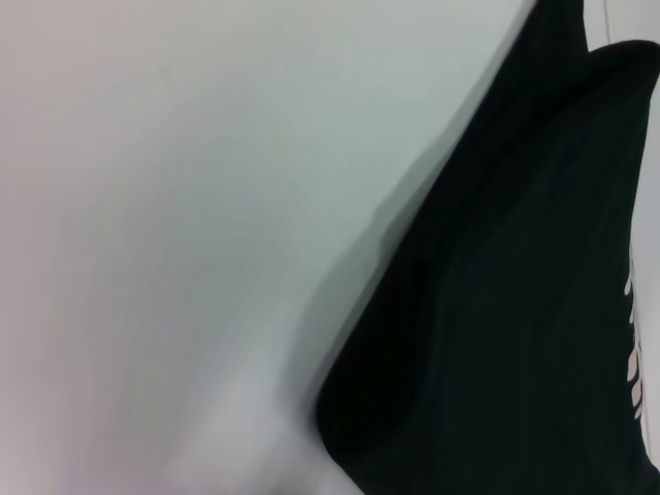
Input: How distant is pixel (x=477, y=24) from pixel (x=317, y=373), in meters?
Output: Around 0.140m, point to point.
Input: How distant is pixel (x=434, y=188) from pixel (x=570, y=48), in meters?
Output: Around 0.126m, point to point.
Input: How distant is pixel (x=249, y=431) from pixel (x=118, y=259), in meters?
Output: Around 0.062m, point to point.
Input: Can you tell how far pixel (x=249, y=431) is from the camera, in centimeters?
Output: It's roughly 15.9cm from the lens.
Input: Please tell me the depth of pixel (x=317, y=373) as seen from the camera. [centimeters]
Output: About 17.9cm from the camera.
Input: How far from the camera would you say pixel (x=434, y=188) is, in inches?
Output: The depth is 8.7in.
